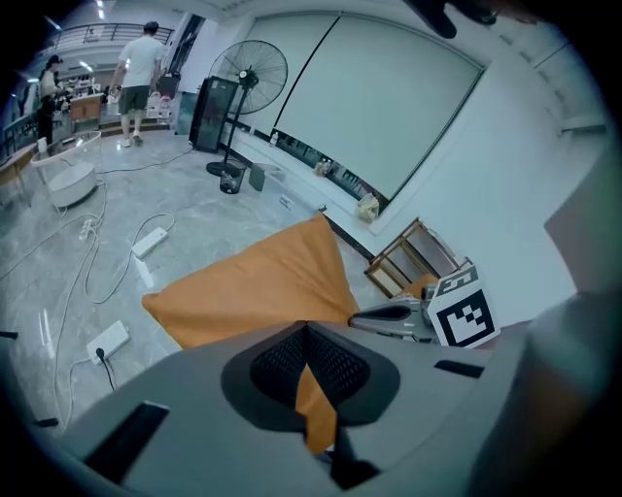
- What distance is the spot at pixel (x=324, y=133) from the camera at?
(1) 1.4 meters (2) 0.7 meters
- (1)
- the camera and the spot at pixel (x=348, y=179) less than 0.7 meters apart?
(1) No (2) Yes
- (1)
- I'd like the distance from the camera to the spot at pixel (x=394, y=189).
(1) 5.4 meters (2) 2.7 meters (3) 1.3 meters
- (3)
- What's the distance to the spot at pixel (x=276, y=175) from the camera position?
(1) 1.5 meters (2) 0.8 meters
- (1)
